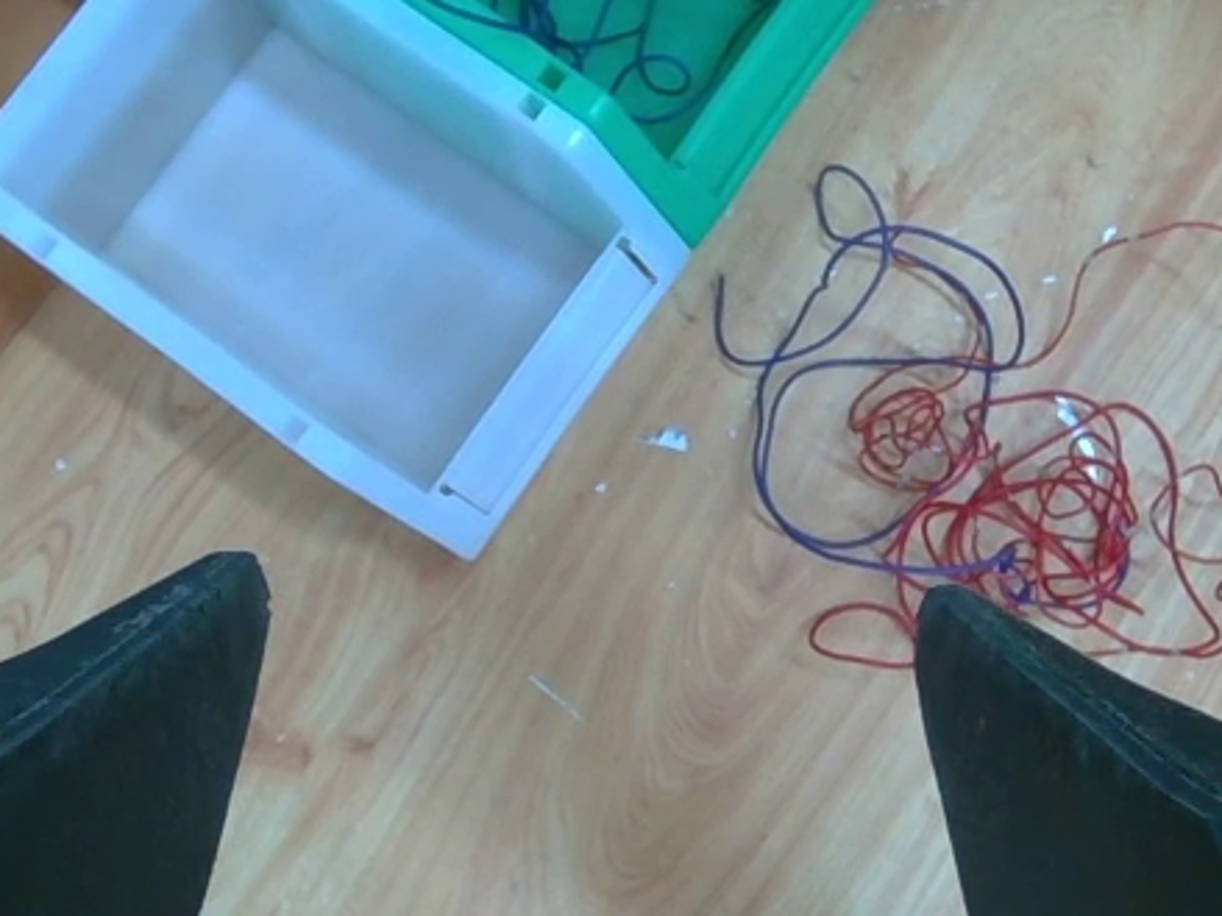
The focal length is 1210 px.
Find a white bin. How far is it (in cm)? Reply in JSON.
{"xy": [338, 212], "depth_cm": 41.3}
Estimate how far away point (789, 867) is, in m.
0.393
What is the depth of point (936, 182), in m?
0.414
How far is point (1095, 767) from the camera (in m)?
0.096
